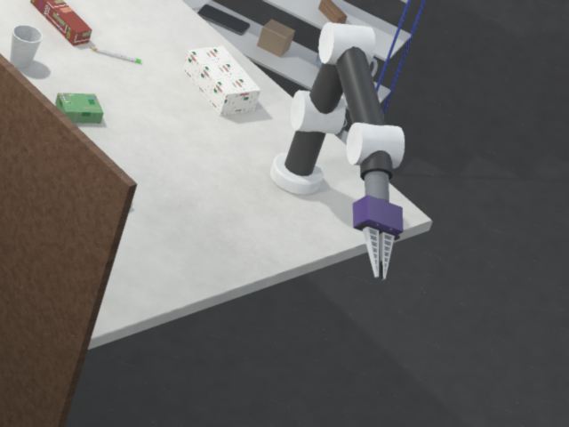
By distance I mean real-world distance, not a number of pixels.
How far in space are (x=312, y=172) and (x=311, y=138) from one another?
0.103 metres

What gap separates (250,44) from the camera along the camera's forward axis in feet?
21.633

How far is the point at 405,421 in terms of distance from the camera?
19.076ft

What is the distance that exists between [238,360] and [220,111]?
72.9cm

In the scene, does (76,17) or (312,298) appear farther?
(312,298)

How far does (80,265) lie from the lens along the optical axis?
457.4 cm

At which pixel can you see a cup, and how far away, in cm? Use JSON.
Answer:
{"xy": [24, 45], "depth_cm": 527.7}

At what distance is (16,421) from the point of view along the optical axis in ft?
15.929

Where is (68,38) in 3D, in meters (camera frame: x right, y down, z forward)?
(-0.489, -0.395, 5.456)

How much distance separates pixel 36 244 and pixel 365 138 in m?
0.706

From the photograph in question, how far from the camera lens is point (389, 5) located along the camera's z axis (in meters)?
7.362

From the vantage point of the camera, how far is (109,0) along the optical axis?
564.4 centimetres

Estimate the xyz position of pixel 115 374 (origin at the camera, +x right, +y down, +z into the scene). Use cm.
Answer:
(-39.7, 37.8, 565.5)

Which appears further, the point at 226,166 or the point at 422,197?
the point at 422,197

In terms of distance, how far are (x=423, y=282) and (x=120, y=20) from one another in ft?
3.914

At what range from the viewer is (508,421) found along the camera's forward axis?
5.924 metres

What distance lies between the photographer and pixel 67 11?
215.91 inches

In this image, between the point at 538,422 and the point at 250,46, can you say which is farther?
the point at 250,46

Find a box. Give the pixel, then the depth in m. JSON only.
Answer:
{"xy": [80, 107], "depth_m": 5.214}
